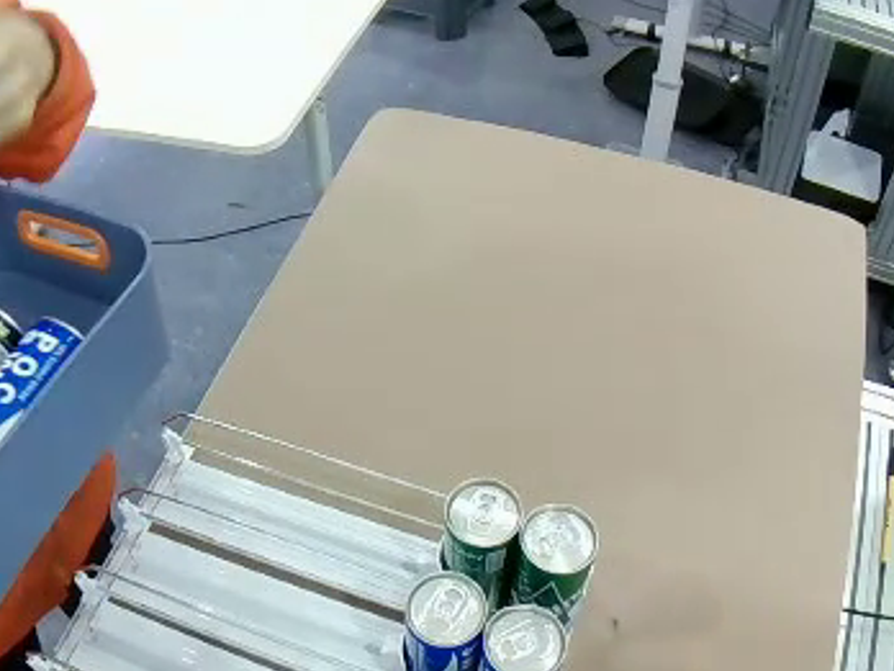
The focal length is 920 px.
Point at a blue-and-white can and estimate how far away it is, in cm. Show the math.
Position in the image: (445, 610)
Opposite edges: (406, 632), (482, 642)
Size in pixels = √((482 − 406)² + (642 − 632)²) = 77 px
Real size ≈ 4.8 cm
Distance from the camera = focal length × real size / size in pixels = 920 × 4.8 / 77 = 57.4 cm
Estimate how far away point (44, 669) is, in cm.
69.7
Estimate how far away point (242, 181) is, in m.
2.38
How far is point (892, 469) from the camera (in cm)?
91.3
